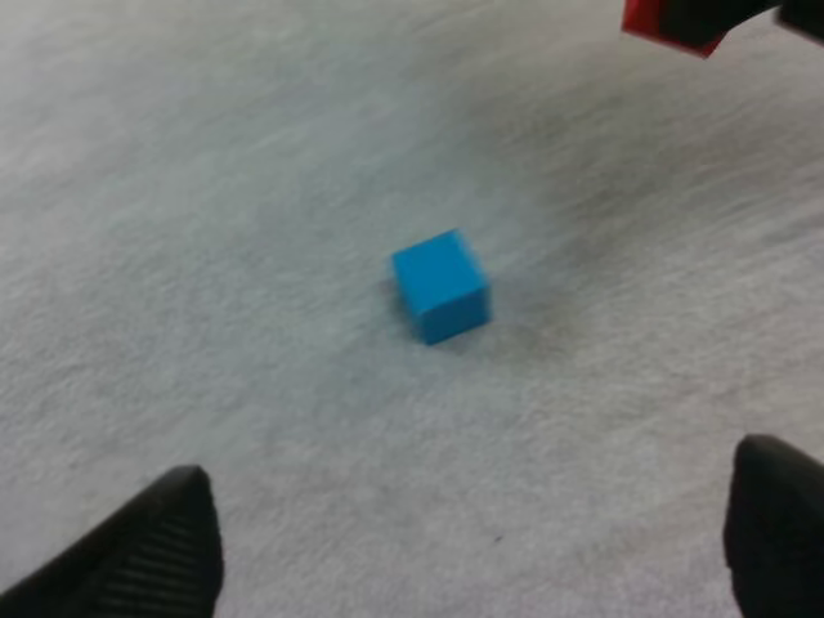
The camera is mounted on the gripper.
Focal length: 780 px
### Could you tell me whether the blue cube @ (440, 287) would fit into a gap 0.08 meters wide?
Yes.

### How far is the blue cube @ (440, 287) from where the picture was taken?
Roughly 0.348 meters.

